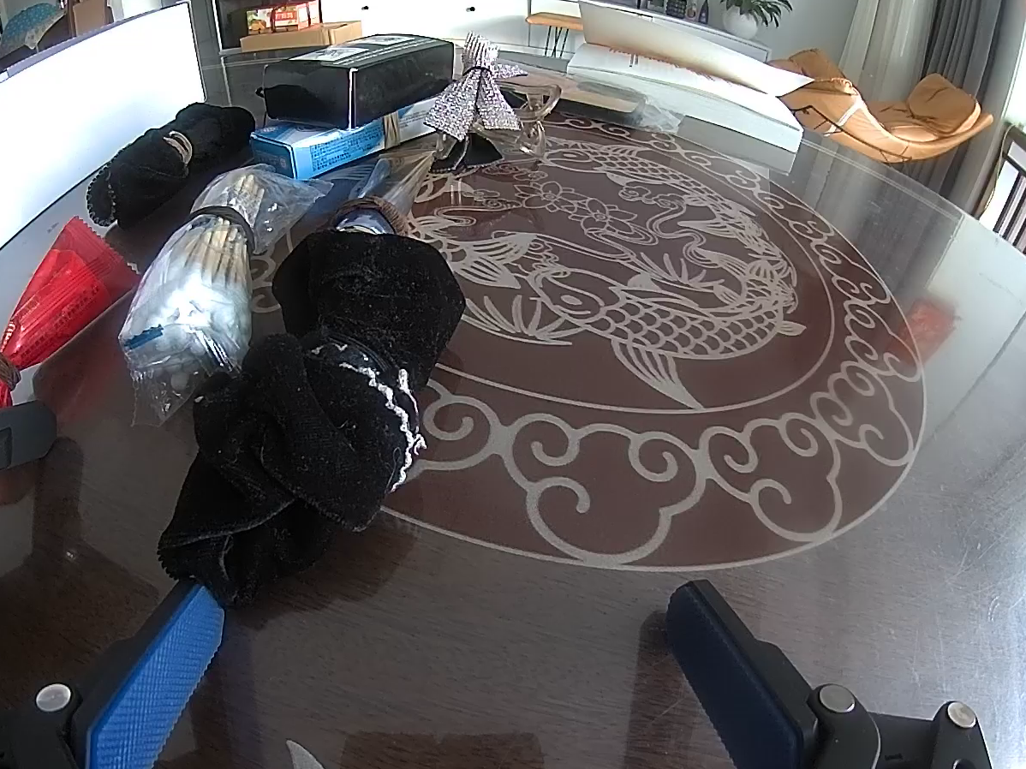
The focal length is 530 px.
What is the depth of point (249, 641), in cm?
11.0
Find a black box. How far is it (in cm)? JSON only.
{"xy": [344, 86], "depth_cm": 20.2}
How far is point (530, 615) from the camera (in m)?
0.114
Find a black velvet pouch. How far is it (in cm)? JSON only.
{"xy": [306, 441], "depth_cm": 9.7}
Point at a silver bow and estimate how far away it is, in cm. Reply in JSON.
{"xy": [468, 101], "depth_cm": 21.6}
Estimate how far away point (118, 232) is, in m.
0.225
